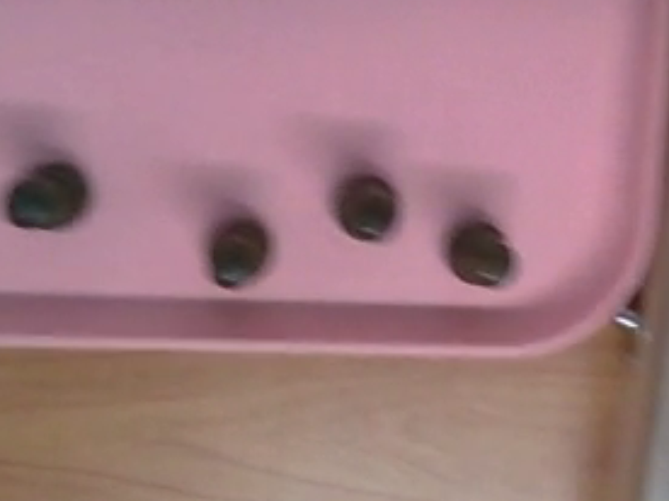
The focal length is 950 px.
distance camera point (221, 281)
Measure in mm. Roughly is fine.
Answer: 205
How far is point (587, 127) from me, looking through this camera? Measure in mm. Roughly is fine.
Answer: 227
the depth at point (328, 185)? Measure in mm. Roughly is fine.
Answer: 228
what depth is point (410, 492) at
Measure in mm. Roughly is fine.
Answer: 241
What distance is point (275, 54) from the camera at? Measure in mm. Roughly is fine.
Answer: 224
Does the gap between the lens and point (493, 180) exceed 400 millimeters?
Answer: No.
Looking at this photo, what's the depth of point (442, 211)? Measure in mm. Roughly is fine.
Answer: 229
